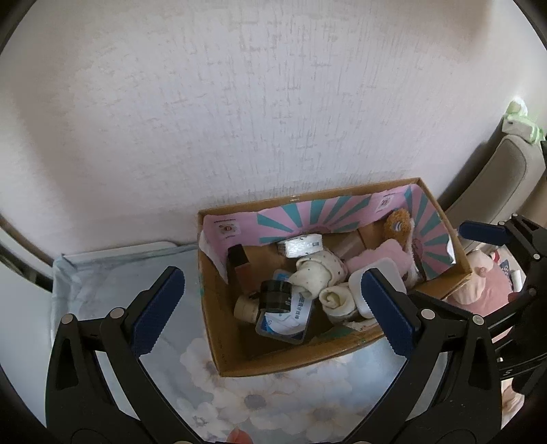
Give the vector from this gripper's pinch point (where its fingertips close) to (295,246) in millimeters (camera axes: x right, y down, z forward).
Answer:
(30, -4, 150)

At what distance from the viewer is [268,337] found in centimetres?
24.4

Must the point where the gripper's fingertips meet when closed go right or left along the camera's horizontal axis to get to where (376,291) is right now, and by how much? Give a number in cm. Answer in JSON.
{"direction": "right", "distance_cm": 4.9}

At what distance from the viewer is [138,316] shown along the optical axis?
64mm

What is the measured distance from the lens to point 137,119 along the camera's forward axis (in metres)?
0.143

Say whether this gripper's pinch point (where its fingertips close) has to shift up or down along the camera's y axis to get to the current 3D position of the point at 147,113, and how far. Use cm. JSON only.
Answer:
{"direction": "up", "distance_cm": 13.3}

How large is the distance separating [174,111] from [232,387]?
318mm

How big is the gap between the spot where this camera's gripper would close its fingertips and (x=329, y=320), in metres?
0.170

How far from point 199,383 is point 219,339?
0.374ft

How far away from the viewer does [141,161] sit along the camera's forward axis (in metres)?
0.177

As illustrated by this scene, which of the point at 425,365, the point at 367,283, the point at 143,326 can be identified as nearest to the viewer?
the point at 425,365

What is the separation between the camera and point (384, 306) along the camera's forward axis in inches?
3.06

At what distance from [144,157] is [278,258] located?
21.8 cm

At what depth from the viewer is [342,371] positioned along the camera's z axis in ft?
0.704

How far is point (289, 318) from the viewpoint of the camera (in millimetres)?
227

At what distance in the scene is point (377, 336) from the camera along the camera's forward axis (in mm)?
153

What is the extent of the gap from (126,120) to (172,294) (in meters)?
0.159

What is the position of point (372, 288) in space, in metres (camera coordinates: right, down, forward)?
(0.048, 0.031, 0.090)

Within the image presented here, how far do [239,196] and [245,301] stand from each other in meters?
0.130

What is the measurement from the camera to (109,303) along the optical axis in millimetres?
251

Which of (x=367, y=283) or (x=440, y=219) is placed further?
(x=440, y=219)

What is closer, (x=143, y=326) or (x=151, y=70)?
(x=143, y=326)

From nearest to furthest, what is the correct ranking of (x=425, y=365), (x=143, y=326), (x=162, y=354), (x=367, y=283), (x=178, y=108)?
(x=425, y=365), (x=143, y=326), (x=367, y=283), (x=178, y=108), (x=162, y=354)

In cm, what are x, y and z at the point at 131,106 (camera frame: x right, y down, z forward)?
(-12.3, -10.2, 13.1)

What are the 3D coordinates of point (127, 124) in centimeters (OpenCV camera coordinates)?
(-13.3, -9.0, 14.1)

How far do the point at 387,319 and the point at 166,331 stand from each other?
28.4 centimetres

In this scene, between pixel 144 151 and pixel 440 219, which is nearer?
pixel 144 151
